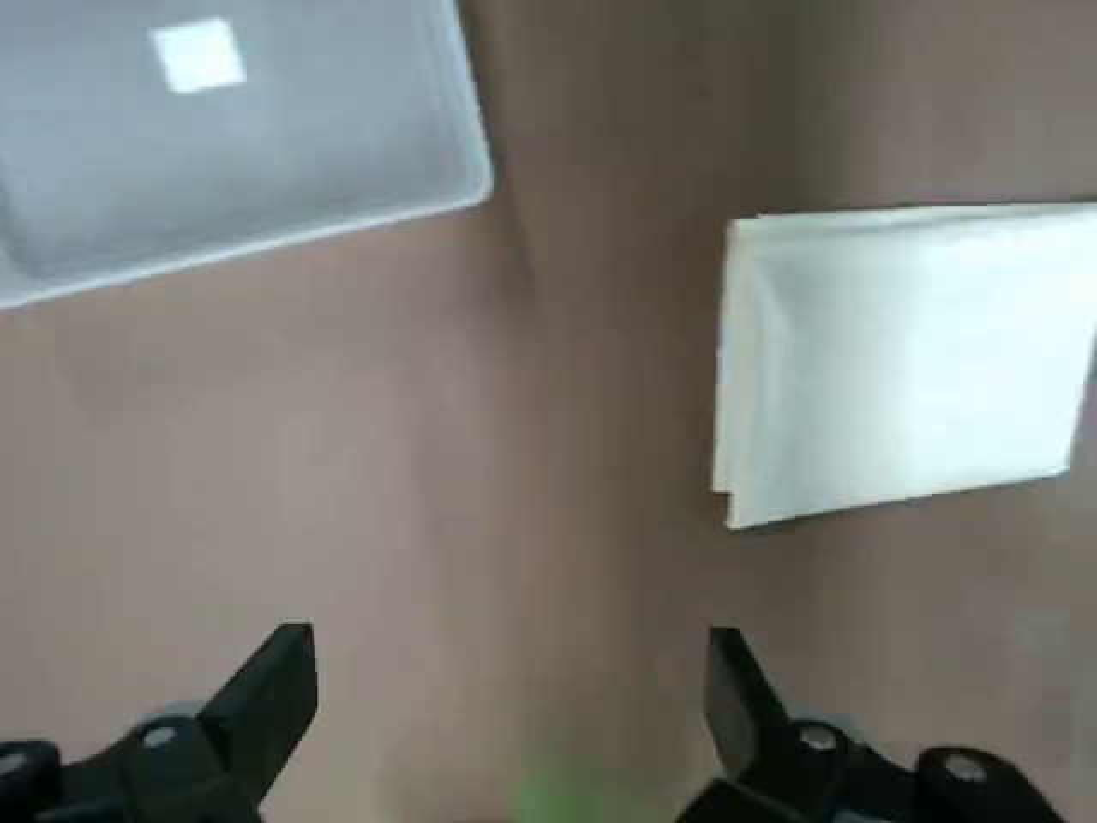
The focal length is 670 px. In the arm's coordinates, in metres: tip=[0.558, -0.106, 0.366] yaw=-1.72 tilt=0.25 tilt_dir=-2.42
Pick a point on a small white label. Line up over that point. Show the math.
Small white label: pixel (199, 55)
Spot straight below the gripper: (454, 352)
Gap right in the image ~ -0.151 m
Gap up in the image ~ 0.200 m
Image right, in the arm's axes = (cos(yaw), sin(yaw)) = (cos(-1.72), sin(-1.72)) = (-0.149, -0.989)
Image up, in the arm's axes = (-sin(yaw), cos(yaw)) = (0.989, -0.149)
Move = gap right * image right + gap up * image up = -0.151 * (-0.149, -0.989) + 0.200 * (0.989, -0.149) = (0.220, 0.120) m
Target = tip + move = (0.558, -0.106) + (0.220, 0.120) = (0.778, 0.014) m
Distance to move = sqrt(0.220**2 + 0.120**2) = 0.251 m
Lined up before moving (within 0.02 m)? 0.251 >= 0.02, so no
